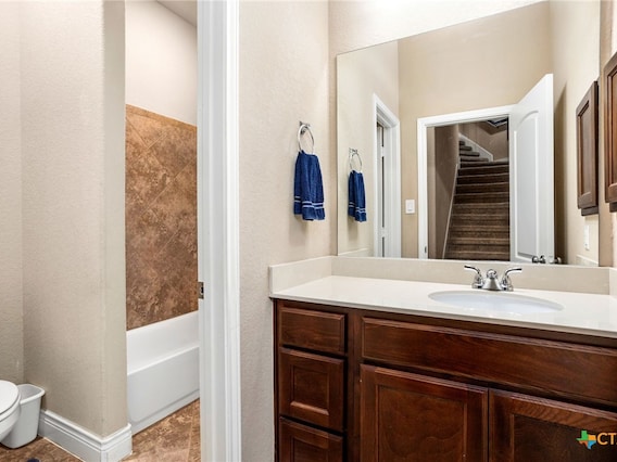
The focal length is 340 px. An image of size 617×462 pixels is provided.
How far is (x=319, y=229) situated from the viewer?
5.96ft

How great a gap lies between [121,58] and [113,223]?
80cm

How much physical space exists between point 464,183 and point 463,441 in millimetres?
1085

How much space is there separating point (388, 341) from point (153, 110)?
7.53 ft

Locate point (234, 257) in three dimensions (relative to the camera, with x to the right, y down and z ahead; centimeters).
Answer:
(-27, 10, 124)

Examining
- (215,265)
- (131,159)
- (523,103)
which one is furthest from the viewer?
(131,159)

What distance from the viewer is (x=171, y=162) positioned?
2588 millimetres

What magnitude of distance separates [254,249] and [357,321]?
1.61 ft

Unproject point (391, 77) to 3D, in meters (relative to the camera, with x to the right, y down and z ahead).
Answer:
(0.44, -0.82, 1.78)

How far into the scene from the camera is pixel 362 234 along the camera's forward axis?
186 centimetres

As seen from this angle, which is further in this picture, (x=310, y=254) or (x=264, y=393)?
(x=310, y=254)

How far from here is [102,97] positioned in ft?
5.19

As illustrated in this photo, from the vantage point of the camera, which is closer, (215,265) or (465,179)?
(215,265)

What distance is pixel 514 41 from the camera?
1475 millimetres

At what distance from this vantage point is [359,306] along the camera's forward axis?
1244 millimetres

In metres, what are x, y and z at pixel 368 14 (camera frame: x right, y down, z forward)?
(0.33, -1.17, 1.81)

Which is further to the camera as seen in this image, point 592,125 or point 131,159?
point 131,159

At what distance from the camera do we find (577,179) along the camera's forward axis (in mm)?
1342

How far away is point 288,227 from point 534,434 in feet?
3.76

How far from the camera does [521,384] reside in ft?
3.20

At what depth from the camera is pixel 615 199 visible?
1.09 metres

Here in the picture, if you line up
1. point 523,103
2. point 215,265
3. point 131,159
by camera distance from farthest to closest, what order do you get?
1. point 131,159
2. point 523,103
3. point 215,265

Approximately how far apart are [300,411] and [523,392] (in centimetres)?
82
